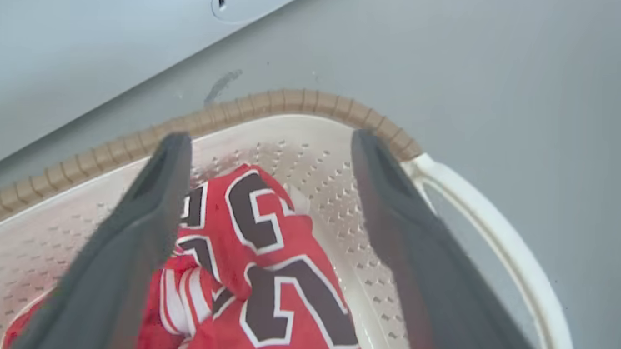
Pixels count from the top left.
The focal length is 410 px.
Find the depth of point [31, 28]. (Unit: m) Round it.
0.18 m
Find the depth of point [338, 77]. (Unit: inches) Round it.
14 in
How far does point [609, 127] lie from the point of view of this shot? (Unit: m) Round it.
0.40 m
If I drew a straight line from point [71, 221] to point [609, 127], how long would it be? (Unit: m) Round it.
0.45 m
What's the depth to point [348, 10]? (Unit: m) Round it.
0.37 m
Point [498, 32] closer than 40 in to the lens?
yep
